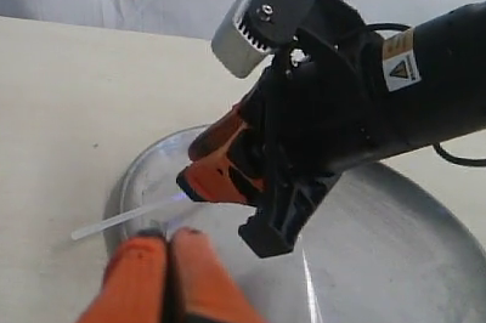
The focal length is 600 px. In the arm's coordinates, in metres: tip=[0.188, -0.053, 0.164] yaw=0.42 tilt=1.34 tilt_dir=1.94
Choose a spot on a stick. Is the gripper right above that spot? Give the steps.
Stick: at (124, 217)
Going straight down, the gripper lands: below the image
Offset right in the image: about 0.010 m
Offset up in the image: about 0.201 m
Image right, in the arm's axes = (cos(yaw), sin(yaw)) = (cos(0.42), sin(0.42)) = (0.913, 0.408)
Image up, in the arm's axes = (-sin(yaw), cos(yaw)) = (-0.408, 0.913)
Move = offset right * image right + offset up * image up = 0.010 * (0.913, 0.408) + 0.201 * (-0.408, 0.913) = (-0.073, 0.188) m
Goal = tip + move = (0.188, -0.053) + (-0.073, 0.188) = (0.115, 0.135) m
Distance to move = sqrt((-0.073)^2 + 0.188^2) = 0.202 m
Lined up (within 0.02 m)? 0.202 >= 0.02, so no
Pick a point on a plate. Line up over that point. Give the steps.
Plate: at (408, 311)
Going straight down, the gripper lands: below the image
Offset right in the image: about 0.196 m
Offset up in the image: about 0.163 m
Image right, in the arm's axes = (cos(yaw), sin(yaw)) = (cos(0.42), sin(0.42)) = (0.913, 0.408)
Image up, in the arm's axes = (-sin(yaw), cos(yaw)) = (-0.408, 0.913)
Move = offset right * image right + offset up * image up = 0.196 * (0.913, 0.408) + 0.163 * (-0.408, 0.913) = (0.112, 0.229) m
Goal = tip + move = (0.188, -0.053) + (0.112, 0.229) = (0.300, 0.176) m
Distance to move = sqrt(0.112^2 + 0.229^2) = 0.255 m
Lined up to begin with (within 0.02 m)? 0.255 >= 0.02, so no
